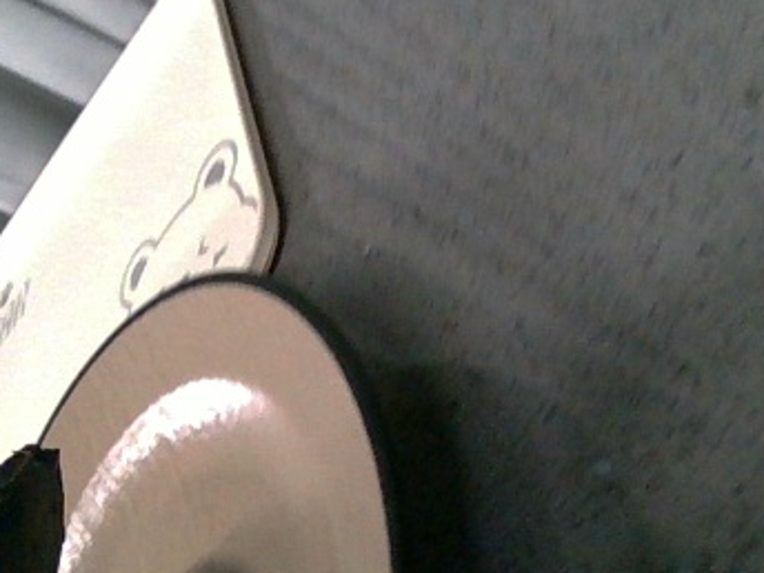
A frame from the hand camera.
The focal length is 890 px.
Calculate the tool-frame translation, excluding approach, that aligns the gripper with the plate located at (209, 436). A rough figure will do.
4 cm to the left and 11 cm down
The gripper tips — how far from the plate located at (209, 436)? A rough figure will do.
18 cm
